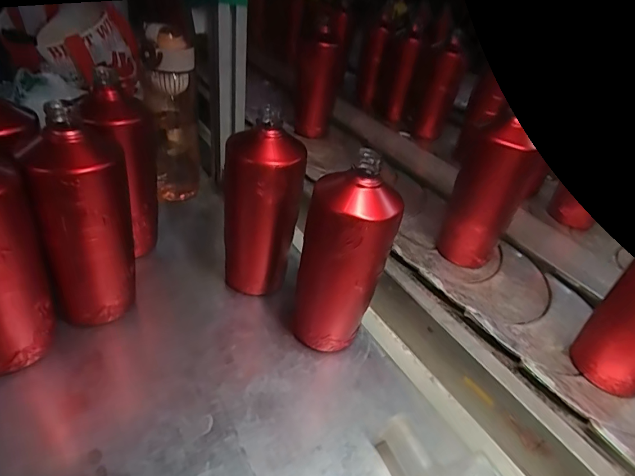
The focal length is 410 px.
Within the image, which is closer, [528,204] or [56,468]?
[56,468]

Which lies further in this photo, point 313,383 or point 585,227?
point 585,227

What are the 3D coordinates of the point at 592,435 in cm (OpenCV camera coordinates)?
(25.5, 18.4, 38.3)

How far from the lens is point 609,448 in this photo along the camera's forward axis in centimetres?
37.4

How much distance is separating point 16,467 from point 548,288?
0.607 m

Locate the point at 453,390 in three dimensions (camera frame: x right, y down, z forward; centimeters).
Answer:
(15.2, 17.0, 46.1)

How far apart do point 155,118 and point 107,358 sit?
1.350 feet

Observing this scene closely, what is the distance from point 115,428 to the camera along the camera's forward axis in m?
0.357

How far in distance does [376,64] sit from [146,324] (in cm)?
92.2

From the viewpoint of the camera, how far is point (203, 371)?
1.343 ft

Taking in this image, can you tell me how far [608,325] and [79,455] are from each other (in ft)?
1.649

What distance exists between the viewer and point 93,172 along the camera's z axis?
0.344 metres

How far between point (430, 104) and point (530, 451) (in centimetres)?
78.6

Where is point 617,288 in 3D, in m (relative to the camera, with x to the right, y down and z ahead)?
(0.303, 0.051, 0.418)

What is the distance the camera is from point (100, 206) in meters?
0.362

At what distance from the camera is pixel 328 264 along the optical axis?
39.3 cm

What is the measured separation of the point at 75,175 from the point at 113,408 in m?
0.209

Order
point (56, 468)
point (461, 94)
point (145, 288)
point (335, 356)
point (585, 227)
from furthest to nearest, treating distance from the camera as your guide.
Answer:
point (461, 94) > point (585, 227) > point (145, 288) > point (335, 356) > point (56, 468)

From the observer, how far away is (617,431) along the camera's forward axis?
385mm

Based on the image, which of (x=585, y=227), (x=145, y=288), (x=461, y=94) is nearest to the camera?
(x=145, y=288)

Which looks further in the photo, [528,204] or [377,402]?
[528,204]

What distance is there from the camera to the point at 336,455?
0.363 m

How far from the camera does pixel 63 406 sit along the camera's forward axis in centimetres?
36.7
